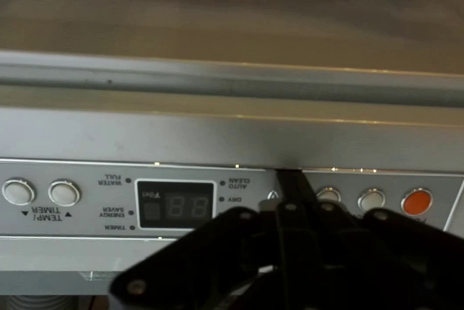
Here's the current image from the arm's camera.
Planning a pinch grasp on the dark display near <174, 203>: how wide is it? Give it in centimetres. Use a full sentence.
The true width of the dark display near <174, 203> is 3.9 cm.
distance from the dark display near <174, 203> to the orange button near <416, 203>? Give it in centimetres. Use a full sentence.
The orange button near <416, 203> lies at a distance from the dark display near <174, 203> of about 13.6 cm.
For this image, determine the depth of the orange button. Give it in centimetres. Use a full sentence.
The orange button sits 18.2 cm from the camera.
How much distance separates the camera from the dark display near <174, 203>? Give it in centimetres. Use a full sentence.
Measured from the camera, the dark display near <174, 203> is 17.4 cm away.
